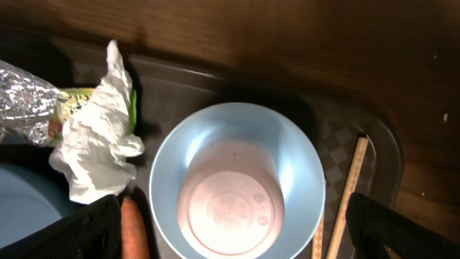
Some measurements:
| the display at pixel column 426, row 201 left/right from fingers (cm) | can't see any display |
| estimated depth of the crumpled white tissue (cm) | 17.9 |
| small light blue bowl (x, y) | column 237, row 137 |
